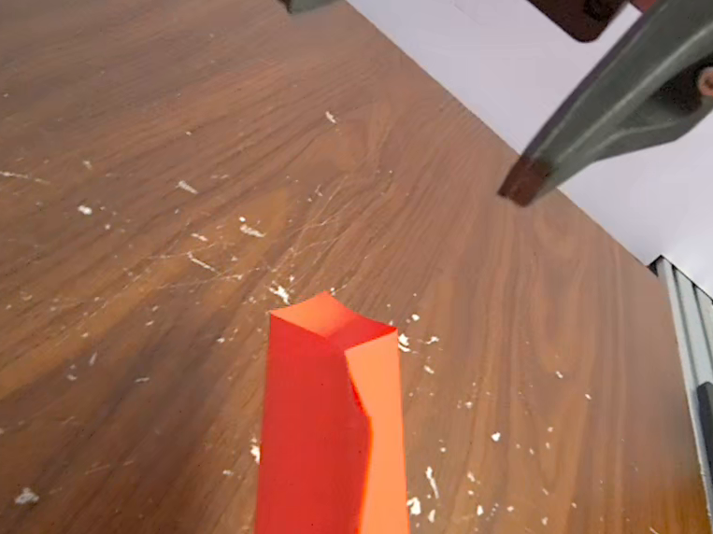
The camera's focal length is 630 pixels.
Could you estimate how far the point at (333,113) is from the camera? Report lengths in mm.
~443 millimeters
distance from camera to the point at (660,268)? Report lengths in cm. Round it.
~66 centimeters
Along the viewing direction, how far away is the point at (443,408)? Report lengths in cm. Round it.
~31 centimeters
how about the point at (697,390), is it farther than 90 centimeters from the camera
no
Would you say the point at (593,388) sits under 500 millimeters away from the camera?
yes
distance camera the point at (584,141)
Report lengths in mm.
~116 millimeters
